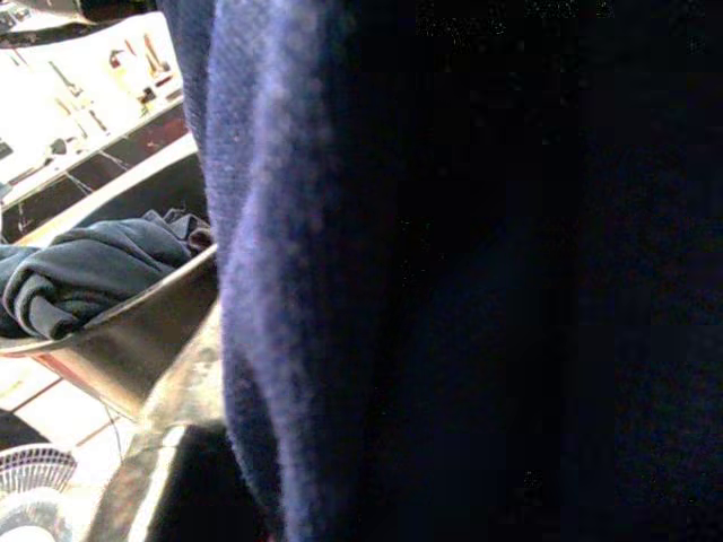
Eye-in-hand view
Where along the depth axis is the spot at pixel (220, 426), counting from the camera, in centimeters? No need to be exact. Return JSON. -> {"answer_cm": 6}
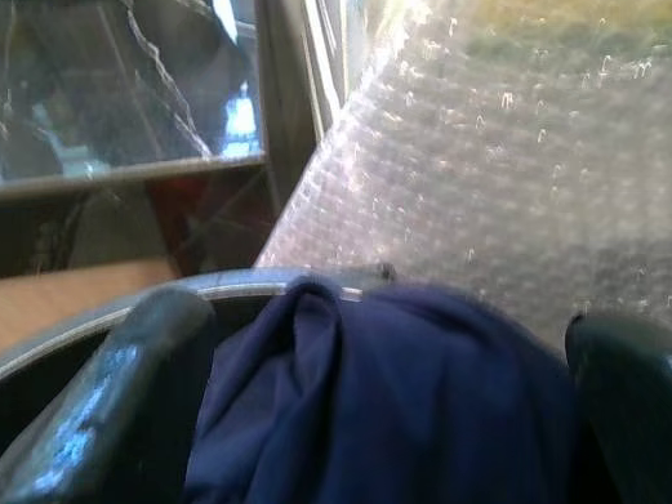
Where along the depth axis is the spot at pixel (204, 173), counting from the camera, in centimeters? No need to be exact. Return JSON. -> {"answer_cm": 39}
